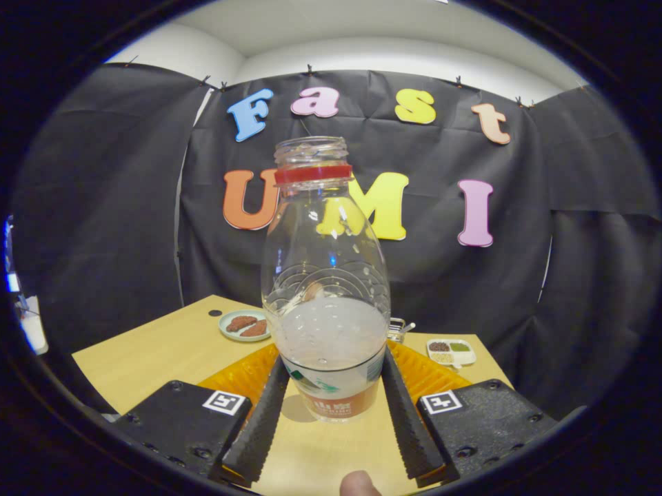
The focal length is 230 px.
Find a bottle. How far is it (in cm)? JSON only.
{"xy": [323, 269], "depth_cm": 8.8}
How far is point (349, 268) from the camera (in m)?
0.09
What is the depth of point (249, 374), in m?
0.10
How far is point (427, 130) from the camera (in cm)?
80.1
